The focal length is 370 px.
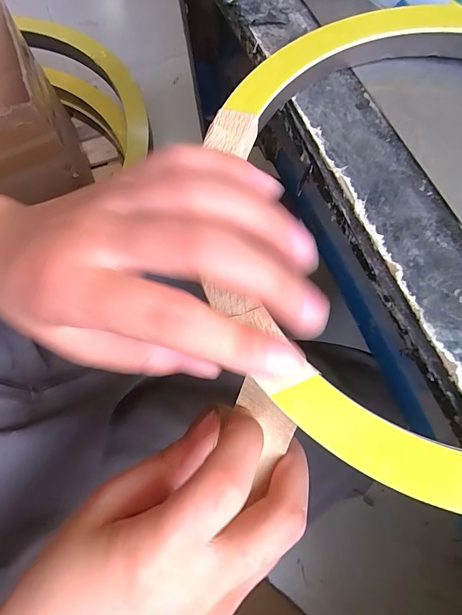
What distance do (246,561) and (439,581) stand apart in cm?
87.1

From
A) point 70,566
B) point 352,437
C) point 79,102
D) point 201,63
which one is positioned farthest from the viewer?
point 79,102

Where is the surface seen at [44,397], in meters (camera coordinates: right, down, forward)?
(-0.151, 0.070, 0.314)

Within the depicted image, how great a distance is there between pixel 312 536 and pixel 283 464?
2.492 feet

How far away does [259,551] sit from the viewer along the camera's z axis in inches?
6.08

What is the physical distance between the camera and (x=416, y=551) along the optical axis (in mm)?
807

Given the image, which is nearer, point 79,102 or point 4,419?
point 4,419

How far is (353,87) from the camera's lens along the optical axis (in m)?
0.19

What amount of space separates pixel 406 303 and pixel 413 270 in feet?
0.05

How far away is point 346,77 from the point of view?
190 millimetres

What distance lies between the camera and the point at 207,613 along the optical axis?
15.2 centimetres

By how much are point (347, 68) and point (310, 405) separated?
7.02 inches

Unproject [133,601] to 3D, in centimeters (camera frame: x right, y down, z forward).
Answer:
(-3.4, 10.1, 14.3)

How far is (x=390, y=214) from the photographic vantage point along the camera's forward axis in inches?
6.58

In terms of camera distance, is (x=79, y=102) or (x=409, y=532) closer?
(x=409, y=532)

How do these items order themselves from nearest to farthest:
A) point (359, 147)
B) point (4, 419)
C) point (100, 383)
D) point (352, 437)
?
point (352, 437) → point (359, 147) → point (4, 419) → point (100, 383)

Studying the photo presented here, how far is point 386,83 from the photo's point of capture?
0.20 meters

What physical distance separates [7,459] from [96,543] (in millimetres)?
137

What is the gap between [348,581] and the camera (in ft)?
2.63

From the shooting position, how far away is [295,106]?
0.607 feet

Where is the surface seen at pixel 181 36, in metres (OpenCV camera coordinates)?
(-0.217, -1.198, 1.514)

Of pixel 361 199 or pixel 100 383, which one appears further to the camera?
pixel 100 383

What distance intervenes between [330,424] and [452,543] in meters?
0.87
